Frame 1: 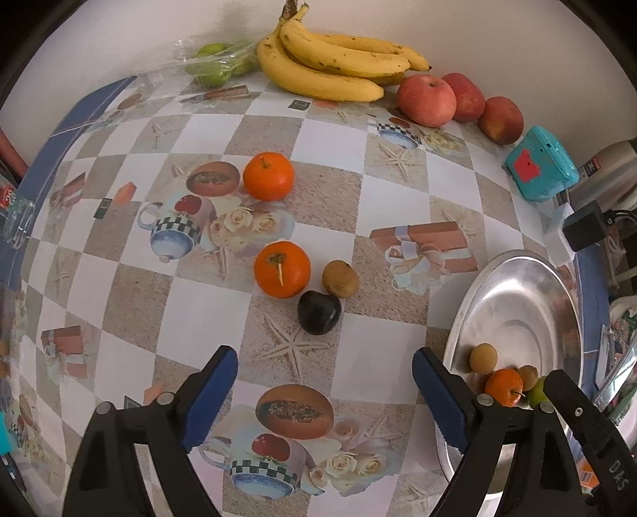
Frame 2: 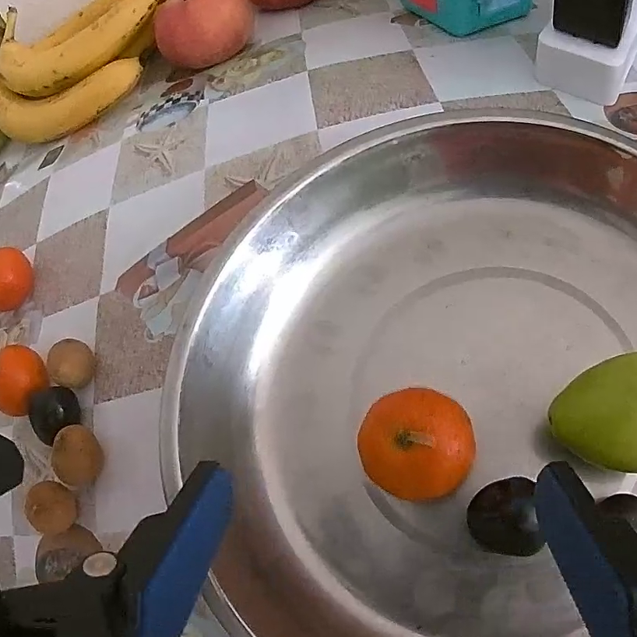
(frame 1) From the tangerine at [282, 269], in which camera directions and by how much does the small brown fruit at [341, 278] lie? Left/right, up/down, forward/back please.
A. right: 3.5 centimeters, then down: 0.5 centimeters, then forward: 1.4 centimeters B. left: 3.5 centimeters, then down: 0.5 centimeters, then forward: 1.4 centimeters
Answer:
A
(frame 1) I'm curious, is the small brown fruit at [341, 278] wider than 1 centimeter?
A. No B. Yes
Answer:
B
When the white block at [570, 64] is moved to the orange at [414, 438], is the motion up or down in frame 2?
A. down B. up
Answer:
A
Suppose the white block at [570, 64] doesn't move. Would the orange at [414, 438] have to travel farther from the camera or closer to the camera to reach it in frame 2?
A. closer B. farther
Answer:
B
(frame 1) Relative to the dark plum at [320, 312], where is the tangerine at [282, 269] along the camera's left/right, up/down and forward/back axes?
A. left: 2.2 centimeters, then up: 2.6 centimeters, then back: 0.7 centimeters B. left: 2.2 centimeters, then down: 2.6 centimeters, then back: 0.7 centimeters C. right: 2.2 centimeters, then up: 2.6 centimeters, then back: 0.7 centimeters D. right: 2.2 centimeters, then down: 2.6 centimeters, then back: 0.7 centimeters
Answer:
A
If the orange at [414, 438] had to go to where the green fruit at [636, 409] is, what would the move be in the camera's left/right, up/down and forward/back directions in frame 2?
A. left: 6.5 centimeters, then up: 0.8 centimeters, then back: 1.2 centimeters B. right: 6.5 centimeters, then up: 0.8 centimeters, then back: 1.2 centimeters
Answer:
B
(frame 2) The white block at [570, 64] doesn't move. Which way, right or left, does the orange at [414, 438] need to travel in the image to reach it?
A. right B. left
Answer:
A
